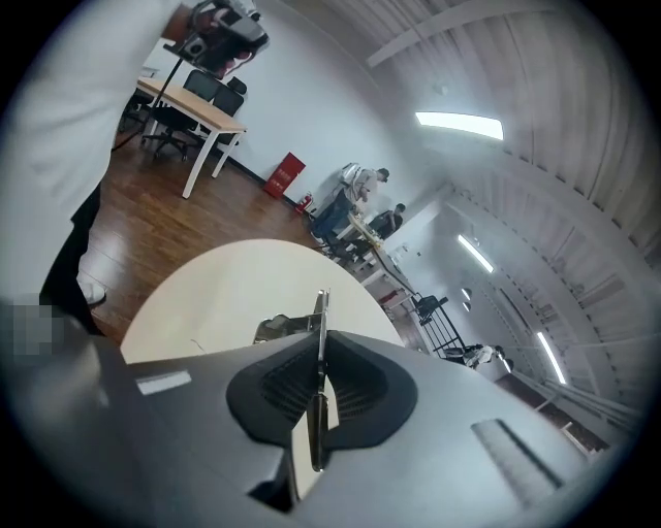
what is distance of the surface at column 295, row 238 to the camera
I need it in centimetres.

171.5 cm.

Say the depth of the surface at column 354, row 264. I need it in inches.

97.8 in.

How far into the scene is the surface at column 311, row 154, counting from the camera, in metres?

1.780 m.

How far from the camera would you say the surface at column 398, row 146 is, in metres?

1.822 m.

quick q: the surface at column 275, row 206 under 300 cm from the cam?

Yes.

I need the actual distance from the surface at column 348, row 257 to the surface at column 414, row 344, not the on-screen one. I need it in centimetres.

222.6 cm.

